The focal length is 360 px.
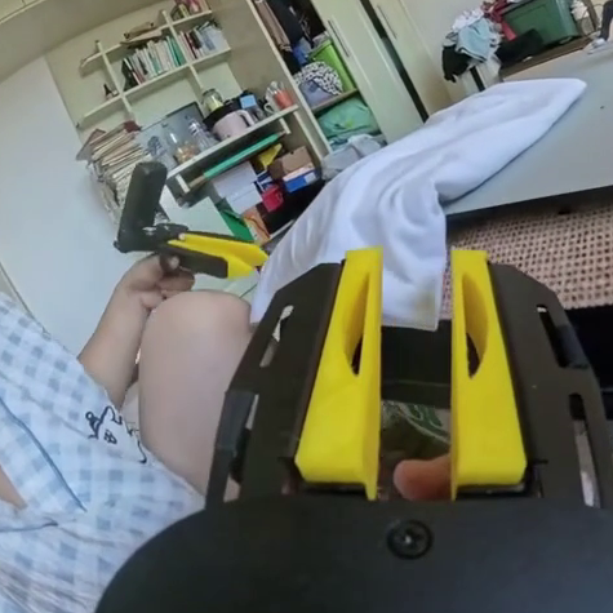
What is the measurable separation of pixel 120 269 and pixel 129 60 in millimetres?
1218

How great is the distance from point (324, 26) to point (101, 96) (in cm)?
141.6

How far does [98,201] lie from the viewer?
6.364 ft

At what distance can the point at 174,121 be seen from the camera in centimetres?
163.1

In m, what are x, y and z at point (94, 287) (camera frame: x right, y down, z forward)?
(-1.244, -0.076, 2.000)

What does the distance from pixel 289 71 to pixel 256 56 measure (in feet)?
0.739

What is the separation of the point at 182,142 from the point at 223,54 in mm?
867

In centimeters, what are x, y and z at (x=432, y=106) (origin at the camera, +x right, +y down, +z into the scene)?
(81.6, -137.3, 213.7)

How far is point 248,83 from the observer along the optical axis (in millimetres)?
2082

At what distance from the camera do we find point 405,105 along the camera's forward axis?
2094 mm

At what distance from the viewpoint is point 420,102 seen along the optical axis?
212.1cm

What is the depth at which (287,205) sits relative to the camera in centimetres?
214.7

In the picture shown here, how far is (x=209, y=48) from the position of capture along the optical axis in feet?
6.421

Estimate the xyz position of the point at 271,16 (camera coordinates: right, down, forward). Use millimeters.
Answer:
(-305, -1611, 1686)

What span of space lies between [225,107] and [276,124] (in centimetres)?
30.3

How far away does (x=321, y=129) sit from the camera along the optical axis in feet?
6.690

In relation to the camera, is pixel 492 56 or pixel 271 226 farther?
pixel 271 226

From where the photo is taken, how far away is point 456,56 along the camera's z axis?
1.509 m

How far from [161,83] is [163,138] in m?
0.605

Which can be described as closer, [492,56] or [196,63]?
[492,56]
